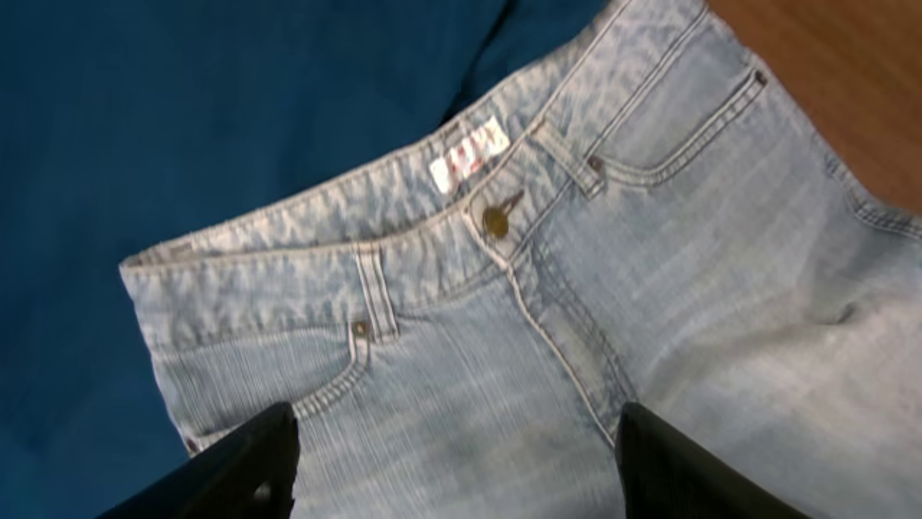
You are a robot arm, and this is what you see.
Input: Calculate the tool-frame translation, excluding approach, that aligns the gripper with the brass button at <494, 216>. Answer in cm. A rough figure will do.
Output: The alignment correction needed for the brass button at <494, 216> in the gripper's own frame is 2 cm right and 2 cm down.
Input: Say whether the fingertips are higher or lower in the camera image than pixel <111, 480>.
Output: In the camera image, the fingertips appear higher than pixel <111, 480>.
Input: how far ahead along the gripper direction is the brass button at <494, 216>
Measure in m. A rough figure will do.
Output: Counting only the direction the gripper points, the brass button at <494, 216> is ahead of the jaw tips by 0.18 m.
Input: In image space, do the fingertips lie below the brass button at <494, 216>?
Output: Yes.
